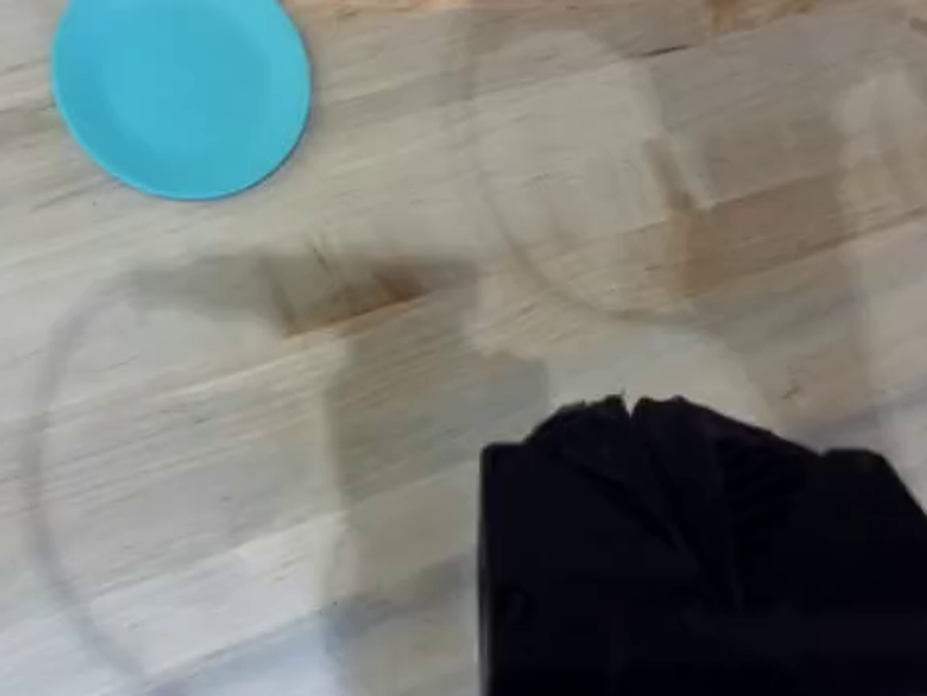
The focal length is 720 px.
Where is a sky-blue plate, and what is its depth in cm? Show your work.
Position in the image: (180, 93)
Endpoints: (54, 100), (310, 100)
Size in the image = 310 - 54 = 256 px
Real size: about 11.5 cm
Depth = focal length * real size / size in the image = 720 * 11.5 / 256 = 32.3 cm
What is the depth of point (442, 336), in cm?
37.8
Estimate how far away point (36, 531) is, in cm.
33.6
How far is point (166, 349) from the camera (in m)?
0.347
